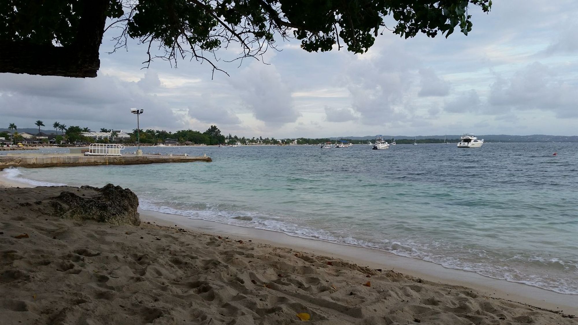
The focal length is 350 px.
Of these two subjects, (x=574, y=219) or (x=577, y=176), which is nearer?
(x=574, y=219)

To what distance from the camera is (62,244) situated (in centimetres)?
414

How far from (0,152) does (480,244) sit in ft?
250

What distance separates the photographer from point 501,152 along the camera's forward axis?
203ft

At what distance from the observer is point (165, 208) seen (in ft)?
38.2

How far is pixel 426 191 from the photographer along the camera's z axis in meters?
15.9

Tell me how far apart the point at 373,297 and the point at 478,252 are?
3.98m

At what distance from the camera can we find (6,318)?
7.59ft

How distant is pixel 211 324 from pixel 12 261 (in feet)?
7.25

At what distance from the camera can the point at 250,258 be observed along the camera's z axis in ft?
16.0

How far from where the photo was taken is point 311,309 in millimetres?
3125

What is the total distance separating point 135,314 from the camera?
8.80 ft

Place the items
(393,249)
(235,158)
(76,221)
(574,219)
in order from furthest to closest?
(235,158), (574,219), (393,249), (76,221)

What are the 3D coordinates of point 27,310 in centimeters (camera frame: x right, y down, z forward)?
(-183, 104, 248)

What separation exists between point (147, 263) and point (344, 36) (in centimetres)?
367

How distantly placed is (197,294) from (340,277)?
1905mm

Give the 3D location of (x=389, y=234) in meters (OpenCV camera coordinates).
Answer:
(2.25, 1.62, 7.96)

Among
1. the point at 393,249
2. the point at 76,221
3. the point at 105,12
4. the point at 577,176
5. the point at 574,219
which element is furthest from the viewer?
the point at 577,176

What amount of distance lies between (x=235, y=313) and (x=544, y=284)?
4642mm

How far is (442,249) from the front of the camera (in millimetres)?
6816

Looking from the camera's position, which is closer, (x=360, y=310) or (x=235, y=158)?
(x=360, y=310)

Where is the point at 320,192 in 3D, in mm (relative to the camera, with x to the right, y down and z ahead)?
(1364, 1296, 15289)

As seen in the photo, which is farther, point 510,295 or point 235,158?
point 235,158
